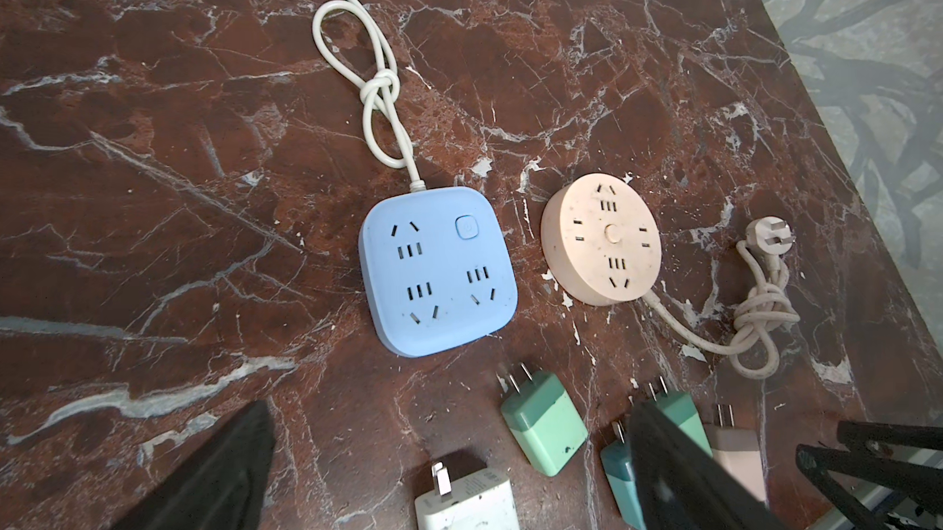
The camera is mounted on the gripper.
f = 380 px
**Question:** If a level laser beam moves downward across the image from its top, which of the plug at (542, 418) or the blue power strip at (432, 245) does it cross first? Format: JSON
**Answer:** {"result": "the blue power strip"}

**Question:** If you read the image row by row starting at the top edge, which of the plug at (542, 418) or the blue power strip at (432, 245) comes up first? Format: JSON
**Answer:** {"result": "the blue power strip"}

